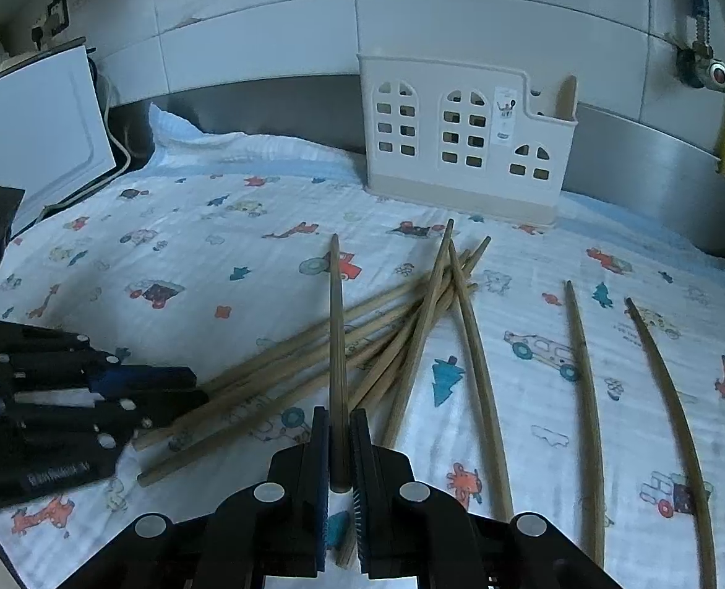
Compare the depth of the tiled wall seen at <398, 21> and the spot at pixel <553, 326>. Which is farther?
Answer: The tiled wall seen at <398, 21>.
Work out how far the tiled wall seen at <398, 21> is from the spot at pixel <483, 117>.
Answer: 0.182 m.
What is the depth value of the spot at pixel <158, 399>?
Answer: 0.158 m.
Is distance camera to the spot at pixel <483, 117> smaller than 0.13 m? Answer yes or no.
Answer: No.
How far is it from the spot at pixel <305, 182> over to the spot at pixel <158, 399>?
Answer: 0.306 m.
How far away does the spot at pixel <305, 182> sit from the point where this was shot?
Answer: 0.407 m.
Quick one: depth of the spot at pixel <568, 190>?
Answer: 0.375 m.
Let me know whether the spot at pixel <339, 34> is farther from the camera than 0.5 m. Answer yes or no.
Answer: No.
